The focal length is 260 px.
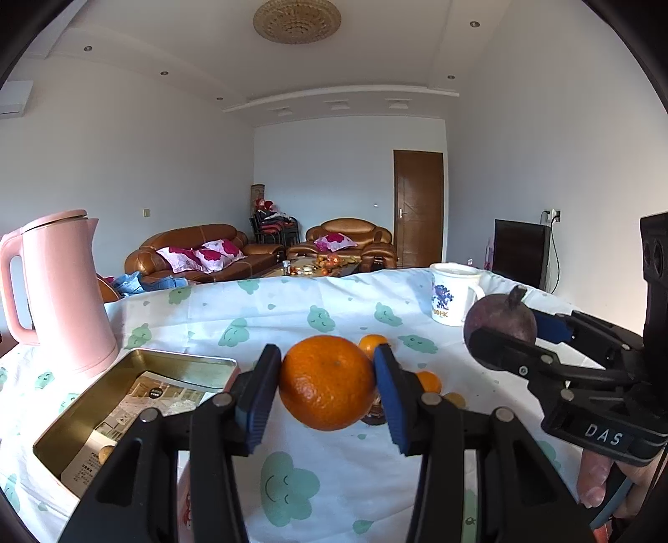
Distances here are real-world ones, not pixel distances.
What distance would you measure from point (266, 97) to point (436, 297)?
13.584 ft

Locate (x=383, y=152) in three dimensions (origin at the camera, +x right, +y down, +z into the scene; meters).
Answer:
(0.980, -2.290, 3.896)

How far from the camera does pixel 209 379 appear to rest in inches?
9.67

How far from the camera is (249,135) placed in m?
4.041

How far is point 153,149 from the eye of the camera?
2159 mm

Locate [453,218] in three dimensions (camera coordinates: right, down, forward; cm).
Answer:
(202.6, -107.4, 363.1)

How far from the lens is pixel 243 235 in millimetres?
3766

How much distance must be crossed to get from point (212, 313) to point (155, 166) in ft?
9.726

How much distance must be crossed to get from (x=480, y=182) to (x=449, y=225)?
1.529 metres

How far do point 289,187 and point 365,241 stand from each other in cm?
177.9

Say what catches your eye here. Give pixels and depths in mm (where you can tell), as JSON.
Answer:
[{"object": "tablecloth", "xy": [292, 309], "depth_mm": 440}, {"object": "open gold tin", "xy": [137, 400], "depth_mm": 207}, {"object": "mangosteen", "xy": [500, 322], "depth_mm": 118}, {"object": "small yellow fruit", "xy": [106, 452]}, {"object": "pink kettle", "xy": [62, 292]}]

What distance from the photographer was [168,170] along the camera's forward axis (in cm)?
247.3

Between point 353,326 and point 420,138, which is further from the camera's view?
point 420,138

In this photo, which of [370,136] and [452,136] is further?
[370,136]

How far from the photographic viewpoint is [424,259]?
4.232 metres

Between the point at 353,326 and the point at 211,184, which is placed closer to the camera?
the point at 353,326

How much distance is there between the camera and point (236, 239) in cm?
353.0

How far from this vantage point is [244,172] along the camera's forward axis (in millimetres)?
4102
